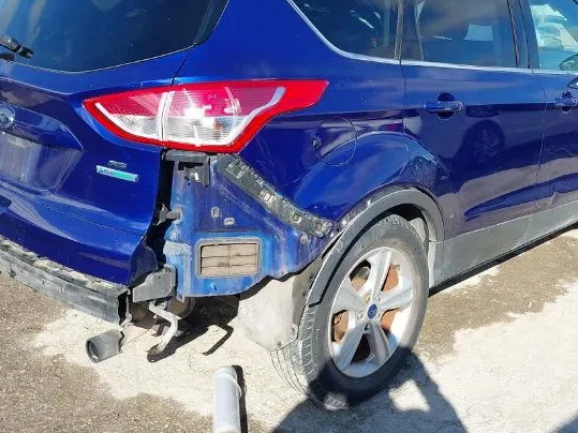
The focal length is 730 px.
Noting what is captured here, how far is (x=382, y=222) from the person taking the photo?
299cm

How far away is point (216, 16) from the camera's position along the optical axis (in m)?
2.48

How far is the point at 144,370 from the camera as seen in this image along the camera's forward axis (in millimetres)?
3427

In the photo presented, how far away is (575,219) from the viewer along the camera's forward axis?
456 centimetres

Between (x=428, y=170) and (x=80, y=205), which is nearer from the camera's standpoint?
(x=80, y=205)

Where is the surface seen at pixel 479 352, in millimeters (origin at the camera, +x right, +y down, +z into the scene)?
(964, 685, 3646)

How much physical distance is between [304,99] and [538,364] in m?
1.92

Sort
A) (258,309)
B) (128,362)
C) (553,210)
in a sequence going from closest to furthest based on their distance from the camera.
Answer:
(258,309)
(128,362)
(553,210)

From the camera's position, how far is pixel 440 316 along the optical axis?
3997 mm

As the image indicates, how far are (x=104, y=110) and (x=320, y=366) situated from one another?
1.30 m

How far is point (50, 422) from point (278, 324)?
103cm

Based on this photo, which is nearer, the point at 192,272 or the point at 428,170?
the point at 192,272

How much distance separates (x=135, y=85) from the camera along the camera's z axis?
94.1 inches

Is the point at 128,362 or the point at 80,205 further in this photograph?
the point at 128,362

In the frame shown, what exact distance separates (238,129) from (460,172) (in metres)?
1.30

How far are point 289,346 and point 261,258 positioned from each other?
0.49m

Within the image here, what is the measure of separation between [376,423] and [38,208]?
1.60 m

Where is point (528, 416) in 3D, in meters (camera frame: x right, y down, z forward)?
(1.04, 0.87, 3.13)

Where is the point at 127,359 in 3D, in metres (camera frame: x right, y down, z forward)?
(-0.76, 0.67, 3.51)

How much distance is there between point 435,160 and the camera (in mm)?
3113

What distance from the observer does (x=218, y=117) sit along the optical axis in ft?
7.78

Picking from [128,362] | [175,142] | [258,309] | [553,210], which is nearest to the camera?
[175,142]

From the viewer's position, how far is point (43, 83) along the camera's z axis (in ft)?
8.66
